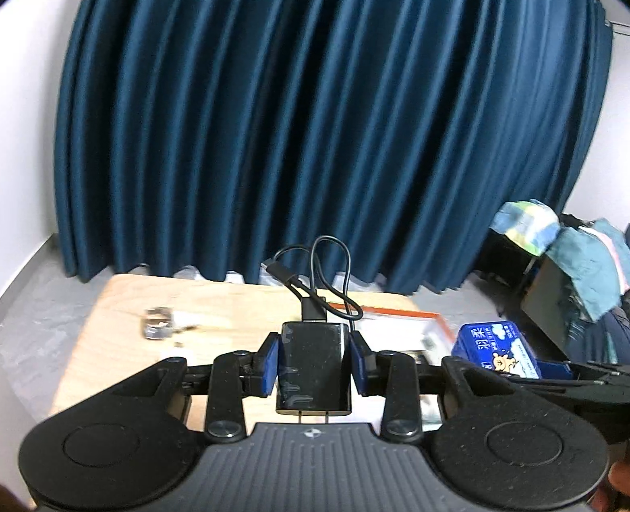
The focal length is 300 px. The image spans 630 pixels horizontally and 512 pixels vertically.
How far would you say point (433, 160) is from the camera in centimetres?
105.6

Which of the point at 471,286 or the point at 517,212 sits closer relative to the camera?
the point at 517,212

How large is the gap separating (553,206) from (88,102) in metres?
2.216

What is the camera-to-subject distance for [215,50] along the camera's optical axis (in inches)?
27.61

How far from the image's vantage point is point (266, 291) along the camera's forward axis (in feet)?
1.663

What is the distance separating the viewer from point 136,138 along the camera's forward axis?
79.7 centimetres

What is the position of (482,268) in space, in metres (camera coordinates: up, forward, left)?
(-0.063, 1.650, -1.039)

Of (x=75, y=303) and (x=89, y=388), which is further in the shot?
(x=75, y=303)

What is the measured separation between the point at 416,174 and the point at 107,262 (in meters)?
1.278

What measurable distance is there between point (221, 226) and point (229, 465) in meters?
0.979

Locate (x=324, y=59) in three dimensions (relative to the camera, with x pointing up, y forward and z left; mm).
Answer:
(609, 784, -35)

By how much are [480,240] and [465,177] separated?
37.5 cm

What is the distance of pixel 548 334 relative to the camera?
1.027m

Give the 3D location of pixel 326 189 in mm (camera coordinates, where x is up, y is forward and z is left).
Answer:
(238, 1049, -40)

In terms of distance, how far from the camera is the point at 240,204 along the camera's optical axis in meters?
0.976

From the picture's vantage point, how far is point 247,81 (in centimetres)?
75.1

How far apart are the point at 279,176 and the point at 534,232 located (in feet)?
4.032

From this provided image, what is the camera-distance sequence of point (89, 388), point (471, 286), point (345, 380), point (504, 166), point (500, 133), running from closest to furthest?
point (345, 380) → point (89, 388) → point (500, 133) → point (504, 166) → point (471, 286)

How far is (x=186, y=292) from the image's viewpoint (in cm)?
45.2

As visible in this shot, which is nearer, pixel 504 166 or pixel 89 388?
pixel 89 388

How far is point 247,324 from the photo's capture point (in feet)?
1.390

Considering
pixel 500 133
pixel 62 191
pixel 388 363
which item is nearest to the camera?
pixel 388 363

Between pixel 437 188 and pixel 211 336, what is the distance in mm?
1013
